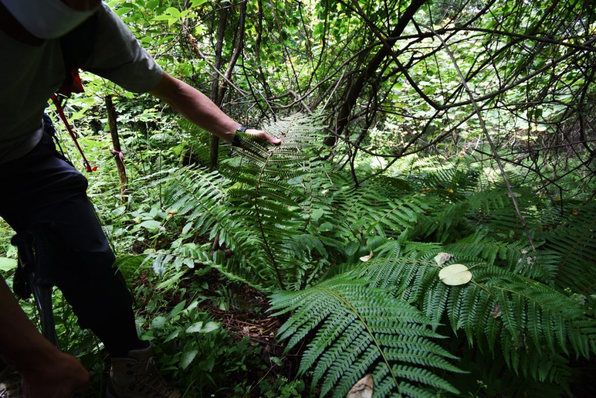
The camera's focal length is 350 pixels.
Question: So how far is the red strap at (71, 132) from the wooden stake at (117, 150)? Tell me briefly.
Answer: Straight-line distance, the red strap at (71, 132) to the wooden stake at (117, 150): 99 centimeters.

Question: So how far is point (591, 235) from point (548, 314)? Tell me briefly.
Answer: Straight-line distance, point (591, 235) to point (548, 314): 65 centimeters.

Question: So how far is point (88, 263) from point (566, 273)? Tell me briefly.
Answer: Straight-line distance, point (88, 263) to point (566, 273): 155 centimeters.

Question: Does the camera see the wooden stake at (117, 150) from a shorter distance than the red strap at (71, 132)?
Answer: no

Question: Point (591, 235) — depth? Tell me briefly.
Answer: The camera is separated from point (591, 235) by 129 centimeters.

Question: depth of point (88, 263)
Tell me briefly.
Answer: Point (88, 263) sits 100 centimeters from the camera.

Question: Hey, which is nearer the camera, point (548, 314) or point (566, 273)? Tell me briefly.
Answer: The nearer to the camera, of point (548, 314) and point (566, 273), is point (548, 314).

